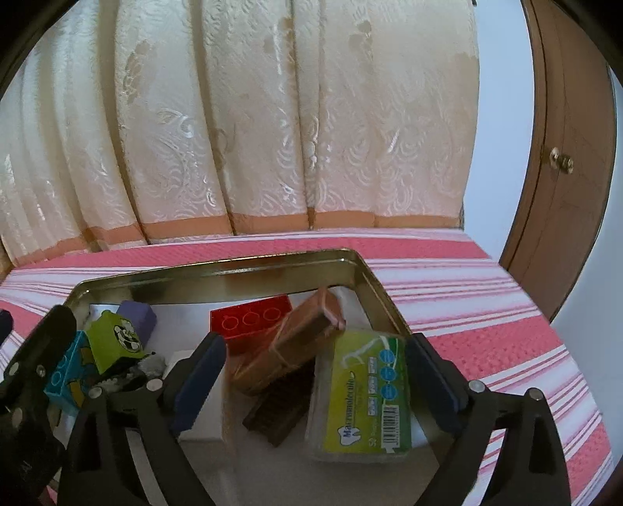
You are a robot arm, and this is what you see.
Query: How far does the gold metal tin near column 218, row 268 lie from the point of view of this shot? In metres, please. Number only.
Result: 0.195
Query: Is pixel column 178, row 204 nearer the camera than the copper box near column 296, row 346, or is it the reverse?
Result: copper box near column 296, row 346
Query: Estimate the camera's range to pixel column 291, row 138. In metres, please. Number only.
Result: 0.255
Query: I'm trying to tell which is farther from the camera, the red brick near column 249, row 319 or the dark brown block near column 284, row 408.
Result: red brick
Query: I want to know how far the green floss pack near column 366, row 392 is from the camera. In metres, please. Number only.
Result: 0.106
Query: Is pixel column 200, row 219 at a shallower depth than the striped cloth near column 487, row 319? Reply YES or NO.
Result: NO
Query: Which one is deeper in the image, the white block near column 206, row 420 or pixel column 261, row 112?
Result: pixel column 261, row 112
